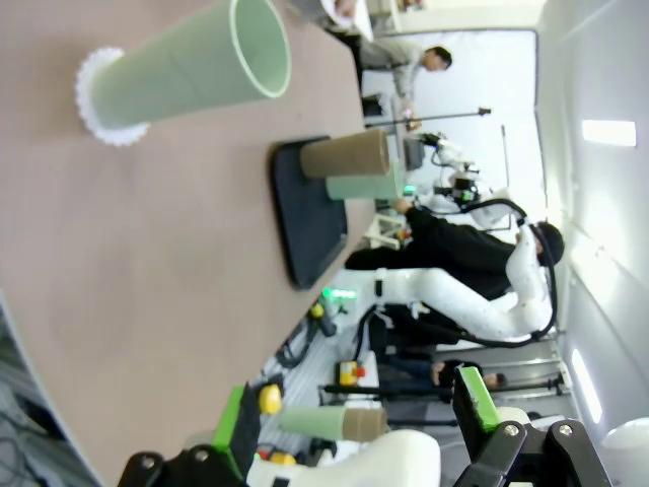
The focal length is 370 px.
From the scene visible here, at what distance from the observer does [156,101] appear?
24.6 cm

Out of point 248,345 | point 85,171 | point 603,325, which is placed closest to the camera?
point 85,171

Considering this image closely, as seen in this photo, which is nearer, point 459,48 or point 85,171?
point 85,171

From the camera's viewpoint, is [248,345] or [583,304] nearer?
[248,345]

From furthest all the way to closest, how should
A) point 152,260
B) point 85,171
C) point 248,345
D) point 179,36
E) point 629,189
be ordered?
point 629,189 → point 248,345 → point 152,260 → point 85,171 → point 179,36

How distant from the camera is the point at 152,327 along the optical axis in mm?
343

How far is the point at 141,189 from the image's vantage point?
0.335 meters

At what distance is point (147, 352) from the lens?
1.099 feet

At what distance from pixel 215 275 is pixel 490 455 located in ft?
1.338

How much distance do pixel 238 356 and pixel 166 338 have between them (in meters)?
0.136

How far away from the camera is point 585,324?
9.923 feet

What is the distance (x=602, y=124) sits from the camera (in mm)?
2265

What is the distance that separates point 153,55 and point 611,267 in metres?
3.514

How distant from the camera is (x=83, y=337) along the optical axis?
26.5 centimetres

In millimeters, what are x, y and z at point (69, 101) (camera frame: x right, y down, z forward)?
(-213, -129, 248)

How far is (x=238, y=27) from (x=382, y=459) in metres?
0.533

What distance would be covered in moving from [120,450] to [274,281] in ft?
1.160

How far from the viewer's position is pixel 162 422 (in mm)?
340

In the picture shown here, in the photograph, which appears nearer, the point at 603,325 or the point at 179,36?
the point at 179,36

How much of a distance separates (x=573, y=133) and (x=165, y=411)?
12.716ft

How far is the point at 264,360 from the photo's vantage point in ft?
1.750

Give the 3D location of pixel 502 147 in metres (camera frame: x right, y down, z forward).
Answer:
(1.919, -1.079, 3.389)

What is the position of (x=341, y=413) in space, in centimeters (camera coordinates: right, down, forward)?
(6.2, 42.0, 89.6)
